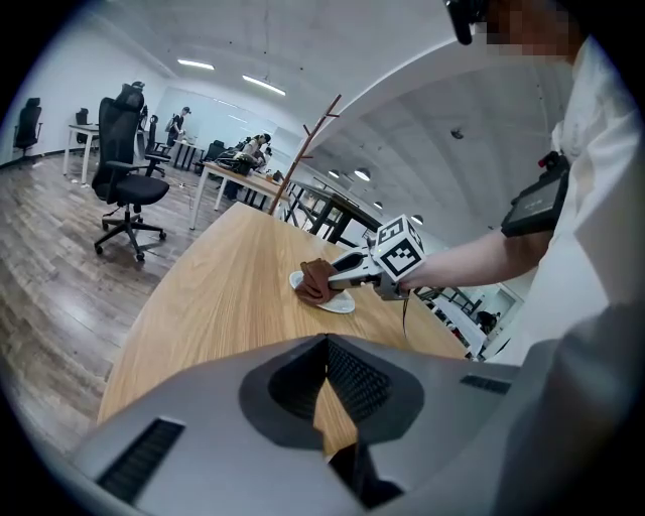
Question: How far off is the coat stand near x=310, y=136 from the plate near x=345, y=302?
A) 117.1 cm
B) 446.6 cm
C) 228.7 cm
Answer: A

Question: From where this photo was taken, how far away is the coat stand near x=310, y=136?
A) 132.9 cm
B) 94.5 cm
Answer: B

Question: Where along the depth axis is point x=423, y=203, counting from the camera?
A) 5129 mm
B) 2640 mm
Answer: A

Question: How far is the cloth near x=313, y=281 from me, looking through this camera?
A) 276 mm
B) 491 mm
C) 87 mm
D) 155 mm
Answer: A

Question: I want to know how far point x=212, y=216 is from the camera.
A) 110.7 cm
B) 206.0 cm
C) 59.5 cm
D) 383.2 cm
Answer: B

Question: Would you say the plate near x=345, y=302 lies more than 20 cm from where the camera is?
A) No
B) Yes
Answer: B

